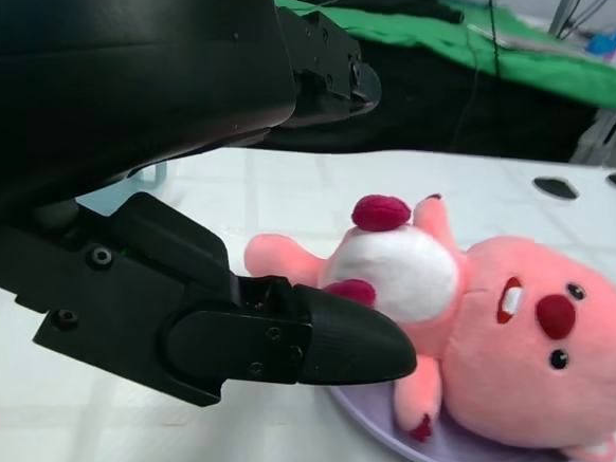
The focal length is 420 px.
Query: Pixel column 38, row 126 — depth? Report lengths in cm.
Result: 5.5 centimeters.
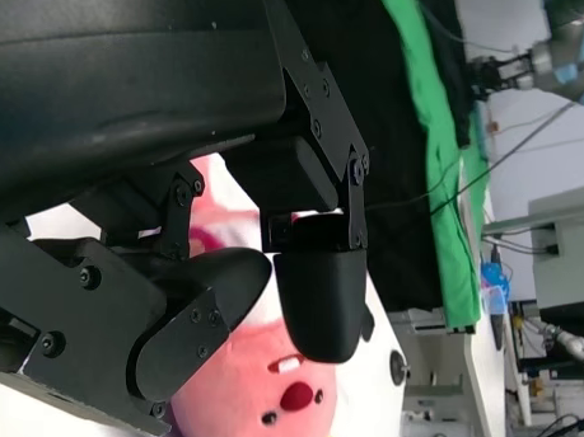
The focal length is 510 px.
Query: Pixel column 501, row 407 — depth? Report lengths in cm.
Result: 140.1 centimeters.
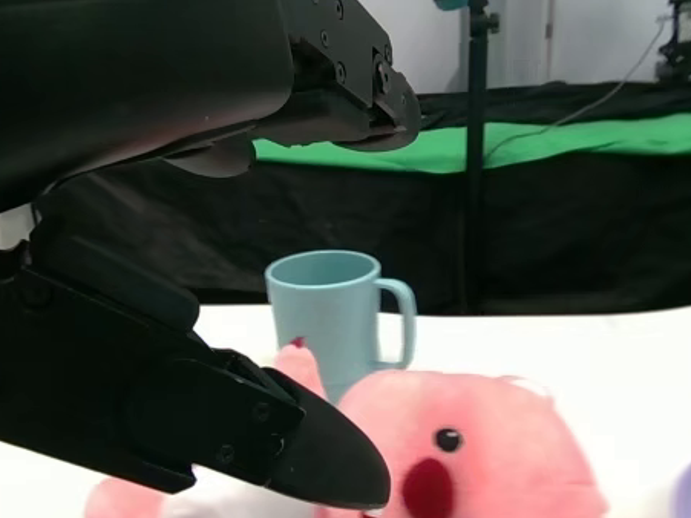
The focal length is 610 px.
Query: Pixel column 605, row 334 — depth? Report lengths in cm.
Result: 52.5 centimeters.
